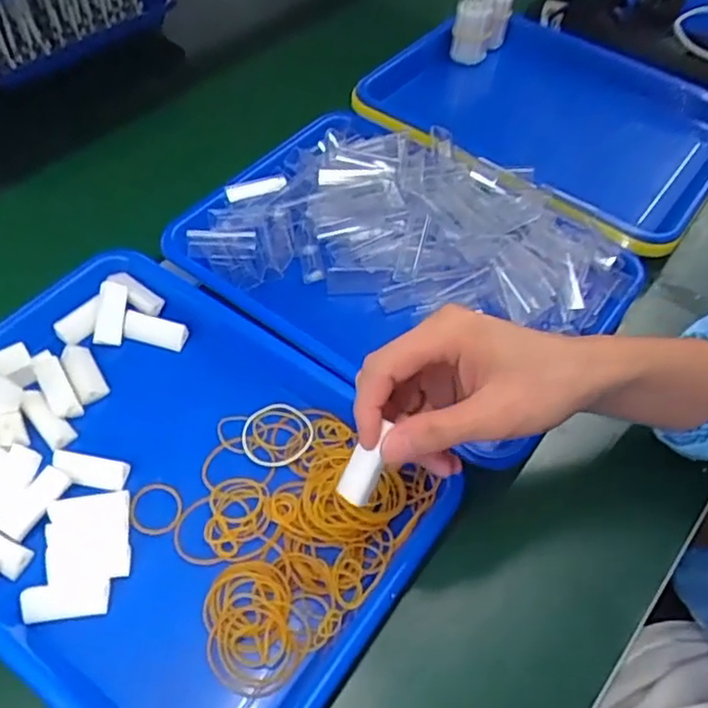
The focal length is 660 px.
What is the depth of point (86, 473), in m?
0.410
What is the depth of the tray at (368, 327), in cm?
52.0
